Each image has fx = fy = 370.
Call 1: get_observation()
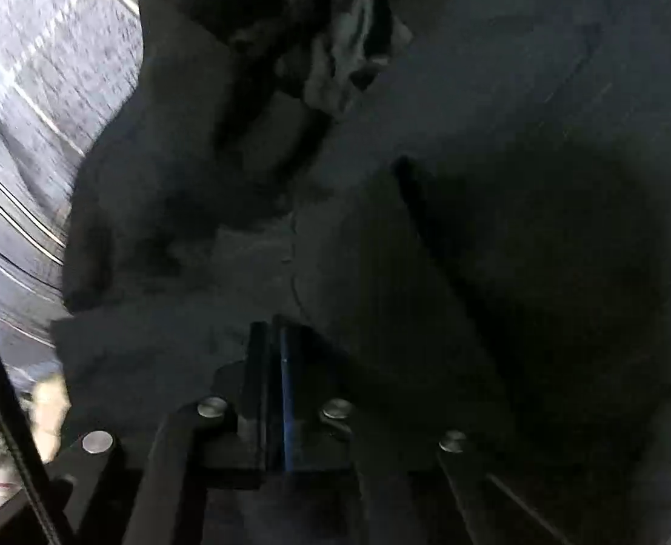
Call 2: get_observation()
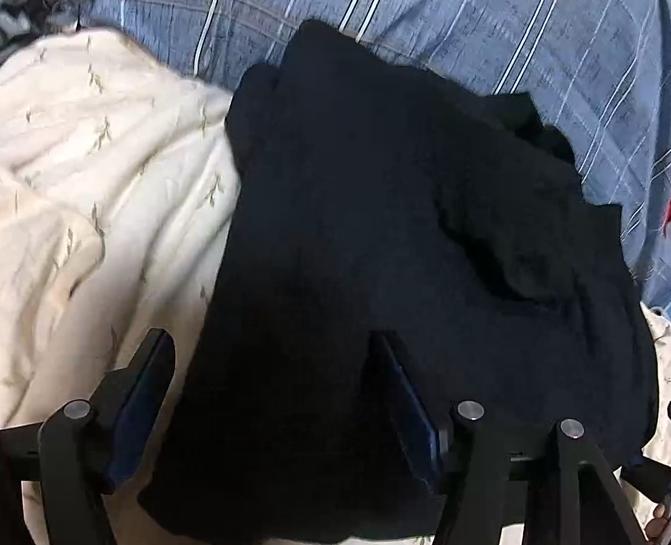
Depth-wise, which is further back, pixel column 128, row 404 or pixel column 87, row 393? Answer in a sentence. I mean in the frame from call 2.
In terms of distance to the camera, between pixel column 128, row 404 and pixel column 87, row 393 the larger belongs to pixel column 87, row 393.

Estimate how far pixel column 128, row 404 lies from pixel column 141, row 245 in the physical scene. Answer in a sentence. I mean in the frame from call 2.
The 3D distance between pixel column 141, row 245 and pixel column 128, row 404 comes to 8.5 cm.

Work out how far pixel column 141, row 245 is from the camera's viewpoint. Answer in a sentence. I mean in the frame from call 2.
Measured from the camera, pixel column 141, row 245 is 13.8 cm away.

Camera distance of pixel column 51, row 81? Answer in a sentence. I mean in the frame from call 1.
The camera depth at pixel column 51, row 81 is 13.2 cm.

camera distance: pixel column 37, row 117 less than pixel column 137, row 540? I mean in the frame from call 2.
no

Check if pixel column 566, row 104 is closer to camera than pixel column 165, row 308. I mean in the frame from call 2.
no

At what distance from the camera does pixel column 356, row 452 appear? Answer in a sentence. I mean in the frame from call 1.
Pixel column 356, row 452 appears at a camera distance of 7.3 cm.

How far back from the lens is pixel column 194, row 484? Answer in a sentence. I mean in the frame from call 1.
From the lens, pixel column 194, row 484 is about 6.5 cm away.

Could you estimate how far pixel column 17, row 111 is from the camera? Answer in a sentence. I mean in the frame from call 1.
The image puts pixel column 17, row 111 at a depth of 13.4 cm.

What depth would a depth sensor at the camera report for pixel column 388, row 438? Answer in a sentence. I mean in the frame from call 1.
From the lens, pixel column 388, row 438 is about 7.8 cm away.

